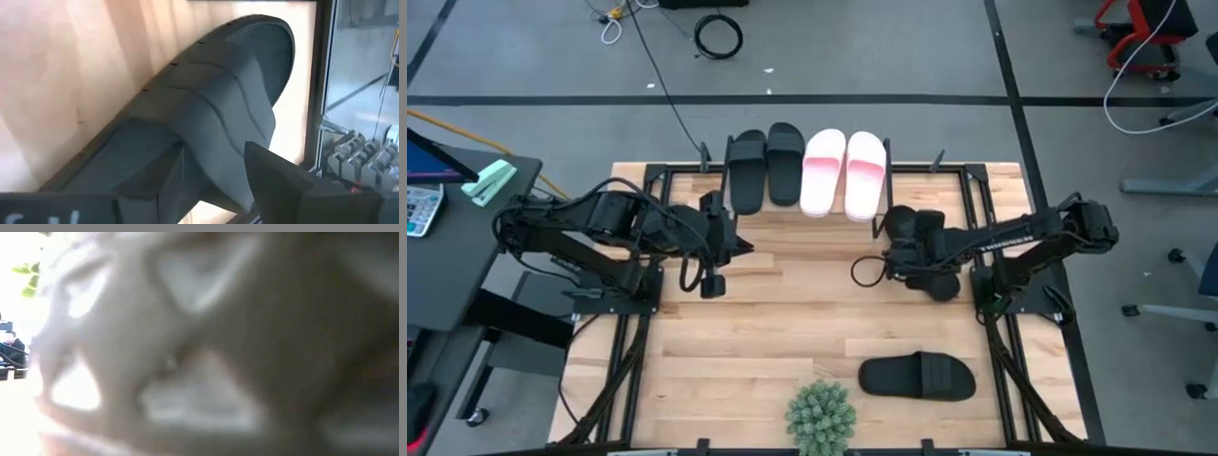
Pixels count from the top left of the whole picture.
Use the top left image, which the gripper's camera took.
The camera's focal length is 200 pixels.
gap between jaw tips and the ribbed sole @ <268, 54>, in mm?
129 millimetres
